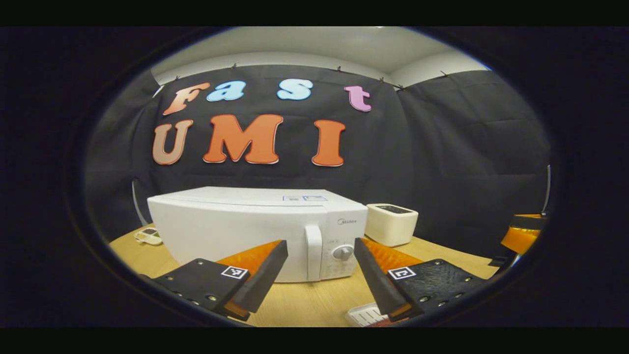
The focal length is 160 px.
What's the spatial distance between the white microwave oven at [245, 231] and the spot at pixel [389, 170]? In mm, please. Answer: 823 mm.
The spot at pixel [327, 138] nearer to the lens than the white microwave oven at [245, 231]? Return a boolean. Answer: False
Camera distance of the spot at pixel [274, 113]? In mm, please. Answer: 739 mm.
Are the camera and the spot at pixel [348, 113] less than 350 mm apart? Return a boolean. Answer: False
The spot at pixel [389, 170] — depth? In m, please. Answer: 0.824 m.
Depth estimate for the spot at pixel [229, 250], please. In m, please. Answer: 0.210 m.
